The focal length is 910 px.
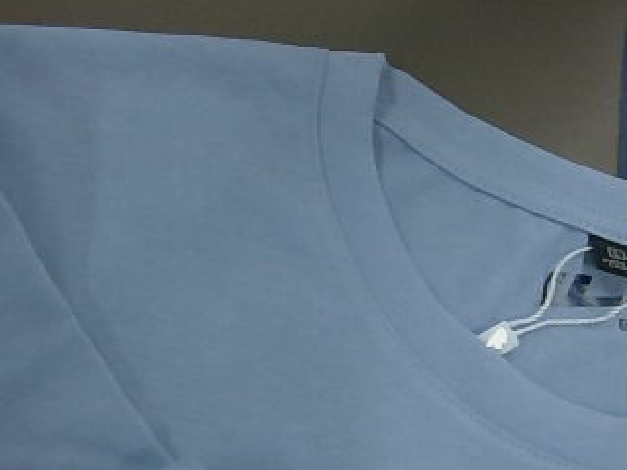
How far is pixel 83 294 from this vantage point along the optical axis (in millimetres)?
227

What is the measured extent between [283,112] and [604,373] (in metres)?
0.118

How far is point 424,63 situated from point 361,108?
0.031 m

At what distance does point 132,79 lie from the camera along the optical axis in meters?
0.264

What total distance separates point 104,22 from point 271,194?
7.3cm

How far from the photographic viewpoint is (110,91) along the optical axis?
0.856 feet

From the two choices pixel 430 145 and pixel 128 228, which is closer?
pixel 128 228

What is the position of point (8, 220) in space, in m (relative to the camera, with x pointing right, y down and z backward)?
(-0.078, -0.004, -0.233)

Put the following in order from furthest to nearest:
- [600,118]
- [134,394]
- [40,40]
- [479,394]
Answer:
[600,118]
[40,40]
[479,394]
[134,394]

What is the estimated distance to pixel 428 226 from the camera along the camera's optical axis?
26.4cm

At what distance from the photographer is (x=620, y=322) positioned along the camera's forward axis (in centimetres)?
26.2

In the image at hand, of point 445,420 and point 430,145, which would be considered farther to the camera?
point 430,145

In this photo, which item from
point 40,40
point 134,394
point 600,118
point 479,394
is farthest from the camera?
point 600,118

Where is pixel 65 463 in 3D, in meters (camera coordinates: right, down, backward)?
(-0.056, 0.052, -0.205)

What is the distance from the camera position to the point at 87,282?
0.752 feet

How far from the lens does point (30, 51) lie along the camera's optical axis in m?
0.260

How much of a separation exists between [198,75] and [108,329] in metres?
0.086

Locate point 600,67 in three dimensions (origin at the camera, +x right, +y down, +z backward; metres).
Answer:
(0.097, -0.056, -0.311)

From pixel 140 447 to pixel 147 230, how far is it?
2.34 inches

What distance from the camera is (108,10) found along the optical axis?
275mm

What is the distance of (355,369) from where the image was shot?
235 mm

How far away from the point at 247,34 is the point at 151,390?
120 millimetres

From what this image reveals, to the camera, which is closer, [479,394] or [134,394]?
[134,394]
